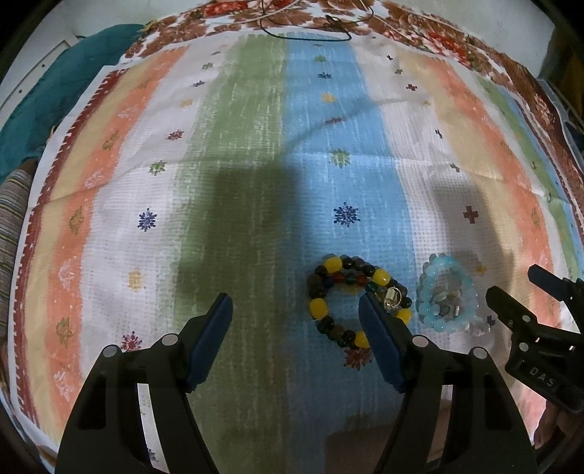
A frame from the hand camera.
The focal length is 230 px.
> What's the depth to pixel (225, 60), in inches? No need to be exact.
11in
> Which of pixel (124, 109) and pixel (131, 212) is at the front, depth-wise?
pixel (131, 212)
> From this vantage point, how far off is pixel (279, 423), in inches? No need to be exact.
5in
